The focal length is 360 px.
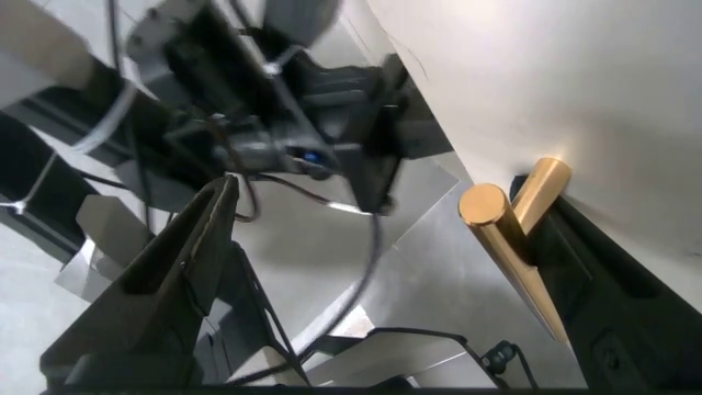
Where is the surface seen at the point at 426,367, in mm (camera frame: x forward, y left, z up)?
(553, -120, -262)

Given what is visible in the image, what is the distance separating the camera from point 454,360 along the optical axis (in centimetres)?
53.8

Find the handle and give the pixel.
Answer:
(516, 219)

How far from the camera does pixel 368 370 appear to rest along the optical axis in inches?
23.49

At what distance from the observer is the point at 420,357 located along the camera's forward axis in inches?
22.23

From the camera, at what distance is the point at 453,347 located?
0.548 metres

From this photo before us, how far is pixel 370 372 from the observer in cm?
59.3

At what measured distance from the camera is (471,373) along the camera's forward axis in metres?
0.518

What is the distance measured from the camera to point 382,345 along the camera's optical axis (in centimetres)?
61.1

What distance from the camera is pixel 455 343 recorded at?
552 mm
